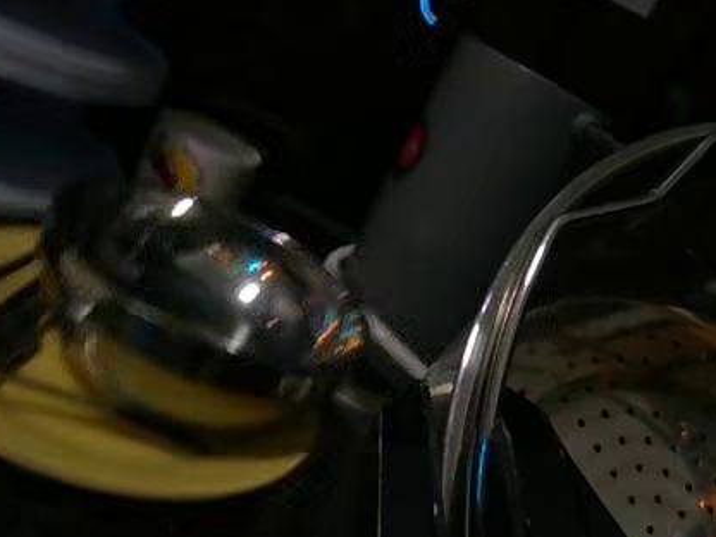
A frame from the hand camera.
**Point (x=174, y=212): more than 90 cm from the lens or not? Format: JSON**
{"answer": false}

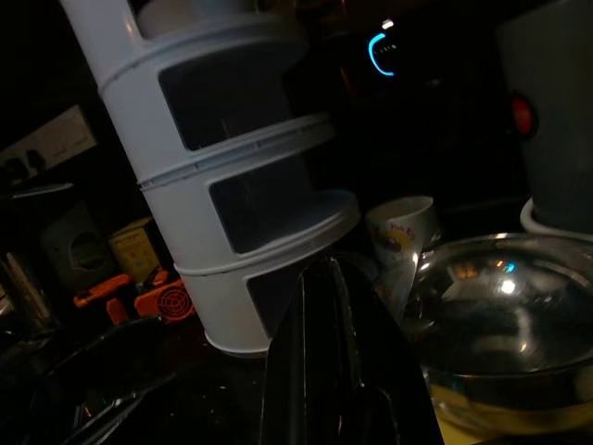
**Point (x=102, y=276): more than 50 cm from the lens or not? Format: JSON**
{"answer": true}

